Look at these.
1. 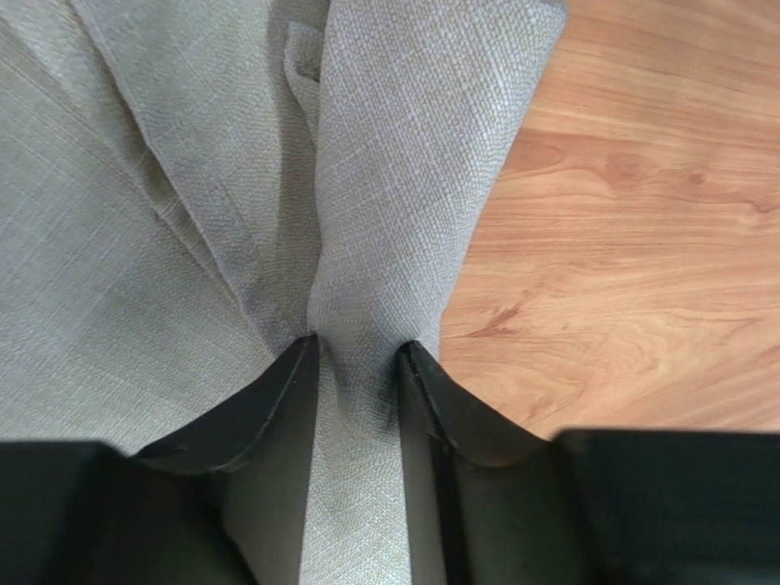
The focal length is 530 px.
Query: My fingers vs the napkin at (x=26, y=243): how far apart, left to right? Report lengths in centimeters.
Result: left by 7.4
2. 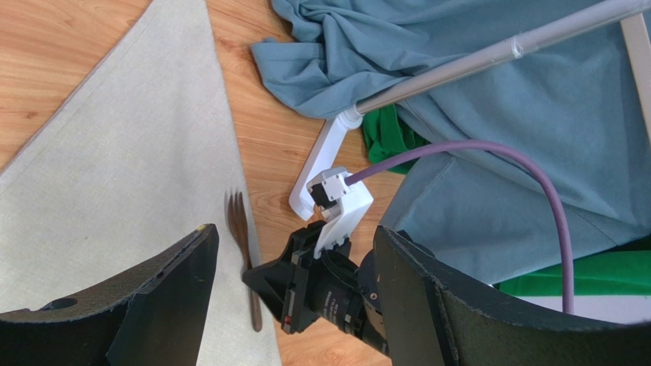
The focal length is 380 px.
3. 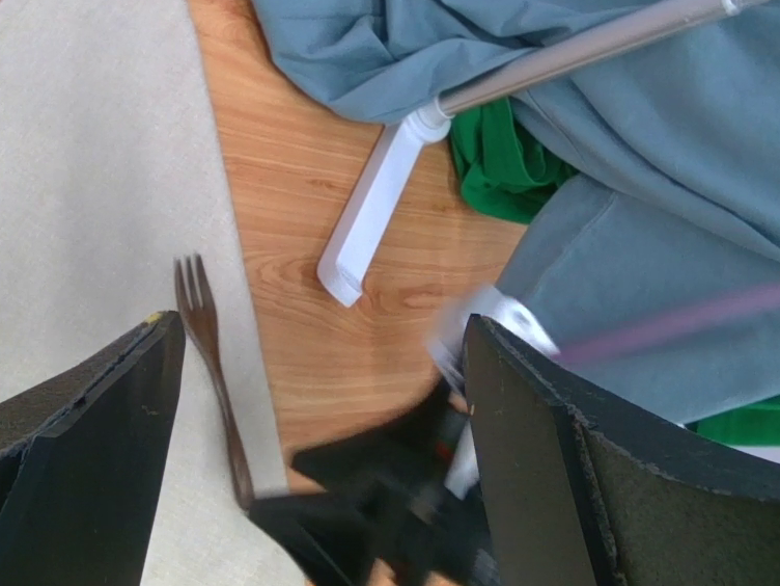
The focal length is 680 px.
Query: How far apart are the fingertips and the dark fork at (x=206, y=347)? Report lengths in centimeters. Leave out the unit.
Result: 29.5
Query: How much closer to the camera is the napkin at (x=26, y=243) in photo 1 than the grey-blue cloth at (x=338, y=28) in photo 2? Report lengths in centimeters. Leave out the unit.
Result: 39.6
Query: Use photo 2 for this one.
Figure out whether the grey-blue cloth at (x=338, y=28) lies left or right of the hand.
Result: right
